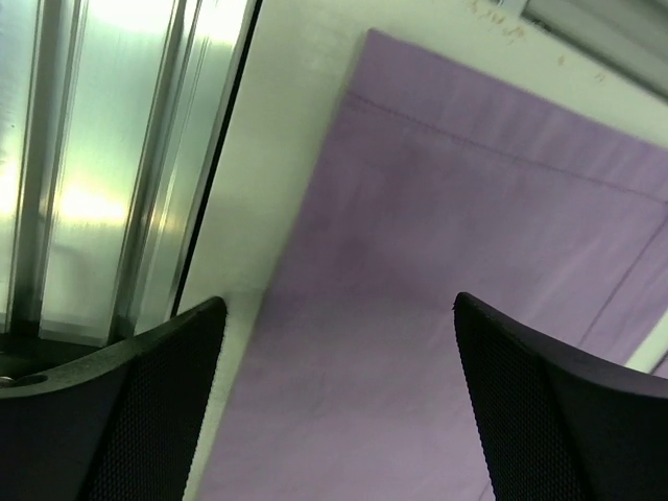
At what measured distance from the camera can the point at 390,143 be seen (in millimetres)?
142

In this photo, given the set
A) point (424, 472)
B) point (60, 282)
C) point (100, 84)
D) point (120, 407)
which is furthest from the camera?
point (424, 472)

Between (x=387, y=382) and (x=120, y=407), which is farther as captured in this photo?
(x=387, y=382)

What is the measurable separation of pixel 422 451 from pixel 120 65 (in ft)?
0.711

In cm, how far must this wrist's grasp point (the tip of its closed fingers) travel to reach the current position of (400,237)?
3.6

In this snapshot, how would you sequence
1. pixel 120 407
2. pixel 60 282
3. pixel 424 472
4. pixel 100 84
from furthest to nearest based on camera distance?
pixel 424 472 > pixel 60 282 > pixel 100 84 > pixel 120 407

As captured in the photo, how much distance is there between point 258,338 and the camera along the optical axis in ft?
0.537

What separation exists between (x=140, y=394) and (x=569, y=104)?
0.544 ft

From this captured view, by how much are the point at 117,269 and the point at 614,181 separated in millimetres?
196

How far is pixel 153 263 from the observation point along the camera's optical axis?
0.464ft

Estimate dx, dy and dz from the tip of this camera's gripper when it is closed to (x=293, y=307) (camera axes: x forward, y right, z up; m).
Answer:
(0.012, -0.016, -0.003)

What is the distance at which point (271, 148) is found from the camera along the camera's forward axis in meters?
0.134

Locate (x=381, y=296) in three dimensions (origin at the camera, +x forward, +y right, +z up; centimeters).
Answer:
(16.8, 1.7, -1.8)

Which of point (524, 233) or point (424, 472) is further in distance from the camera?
point (424, 472)

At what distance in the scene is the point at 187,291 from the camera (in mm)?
149

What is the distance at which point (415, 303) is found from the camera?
0.173 meters

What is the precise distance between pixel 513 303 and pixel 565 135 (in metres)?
0.075

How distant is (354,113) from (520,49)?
0.062m

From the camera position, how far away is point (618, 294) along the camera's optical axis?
199 millimetres

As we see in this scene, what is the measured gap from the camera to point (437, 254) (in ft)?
0.541

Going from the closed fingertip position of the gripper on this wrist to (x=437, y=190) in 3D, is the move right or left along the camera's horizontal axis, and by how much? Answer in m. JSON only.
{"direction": "right", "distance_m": 0.038}

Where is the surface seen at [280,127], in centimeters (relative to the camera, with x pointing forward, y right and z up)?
(13.2, -1.9, 4.0)

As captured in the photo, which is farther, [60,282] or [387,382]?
[387,382]

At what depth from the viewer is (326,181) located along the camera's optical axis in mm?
142

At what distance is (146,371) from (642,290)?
223mm

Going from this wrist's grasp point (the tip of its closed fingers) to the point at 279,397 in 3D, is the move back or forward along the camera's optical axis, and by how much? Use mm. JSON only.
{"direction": "forward", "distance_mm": 30}

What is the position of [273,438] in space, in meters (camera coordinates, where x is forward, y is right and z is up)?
(0.189, -0.031, -0.087)
